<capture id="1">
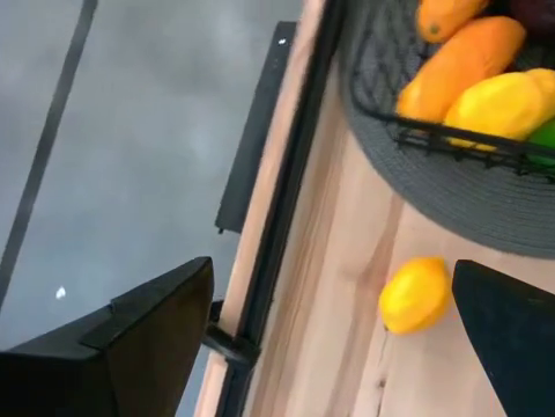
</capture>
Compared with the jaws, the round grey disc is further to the right in the image.
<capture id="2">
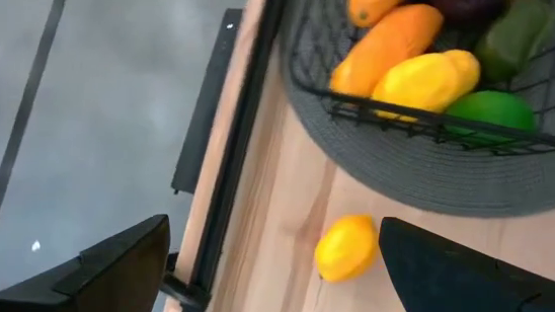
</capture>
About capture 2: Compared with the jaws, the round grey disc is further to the right in the image.
